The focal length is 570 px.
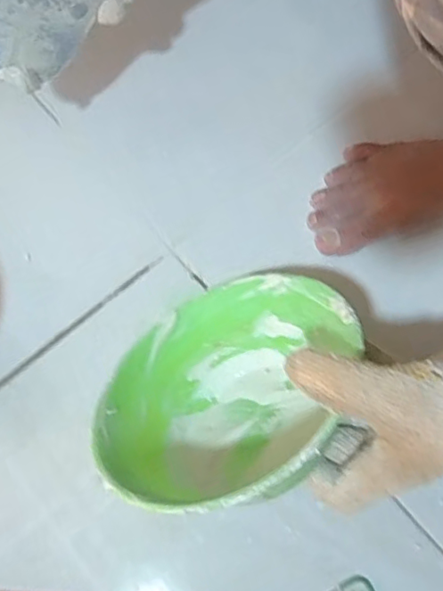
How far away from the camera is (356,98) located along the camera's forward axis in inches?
20.15

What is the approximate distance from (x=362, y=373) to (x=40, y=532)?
27.2 centimetres

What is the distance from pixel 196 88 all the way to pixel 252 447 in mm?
328

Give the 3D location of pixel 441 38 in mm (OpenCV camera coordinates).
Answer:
(105, -121, 258)

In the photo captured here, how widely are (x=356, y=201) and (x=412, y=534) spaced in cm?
25.9

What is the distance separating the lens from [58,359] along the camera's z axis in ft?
1.49

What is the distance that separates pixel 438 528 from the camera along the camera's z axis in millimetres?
418

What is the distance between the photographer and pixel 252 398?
39.9cm

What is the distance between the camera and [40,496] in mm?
424

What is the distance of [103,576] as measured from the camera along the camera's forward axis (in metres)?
0.41

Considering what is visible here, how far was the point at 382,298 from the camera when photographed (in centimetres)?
46.0

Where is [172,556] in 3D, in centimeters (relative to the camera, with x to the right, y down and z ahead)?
(-3.2, 18.6, 41.4)

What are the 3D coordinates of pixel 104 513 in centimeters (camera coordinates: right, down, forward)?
(-8.1, 15.8, 42.5)

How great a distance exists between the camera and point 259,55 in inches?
21.10

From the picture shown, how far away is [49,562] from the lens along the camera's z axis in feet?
1.34

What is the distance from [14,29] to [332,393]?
317 mm

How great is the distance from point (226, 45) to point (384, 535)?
441 millimetres
